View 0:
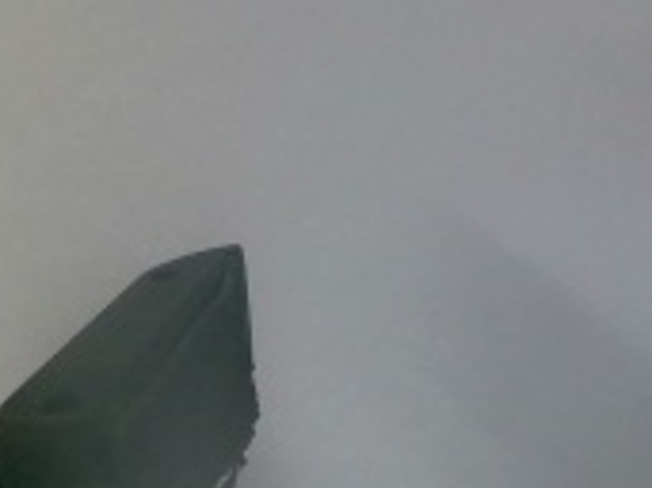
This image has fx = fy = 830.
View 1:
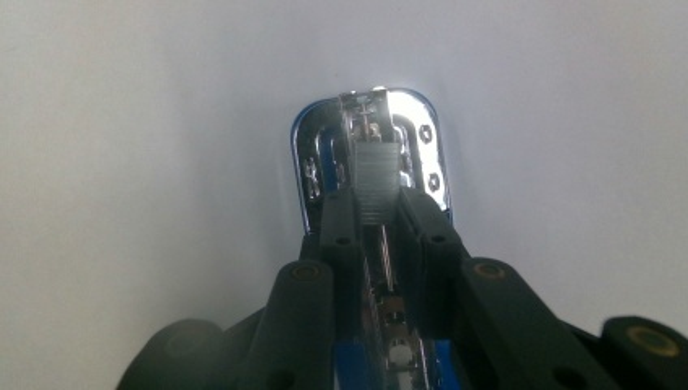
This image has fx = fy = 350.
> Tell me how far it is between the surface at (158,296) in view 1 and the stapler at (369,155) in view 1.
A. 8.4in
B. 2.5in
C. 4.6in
C
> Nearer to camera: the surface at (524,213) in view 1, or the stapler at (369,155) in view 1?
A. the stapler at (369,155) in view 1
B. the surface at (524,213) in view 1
A
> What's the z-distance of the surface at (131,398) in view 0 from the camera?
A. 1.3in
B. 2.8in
B
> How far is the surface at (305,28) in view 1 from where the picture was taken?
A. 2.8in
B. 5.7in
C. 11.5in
B
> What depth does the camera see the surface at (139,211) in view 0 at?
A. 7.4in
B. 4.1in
A
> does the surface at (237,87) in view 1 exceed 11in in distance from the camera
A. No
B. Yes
A
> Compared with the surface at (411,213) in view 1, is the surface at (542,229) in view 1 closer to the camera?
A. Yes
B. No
B
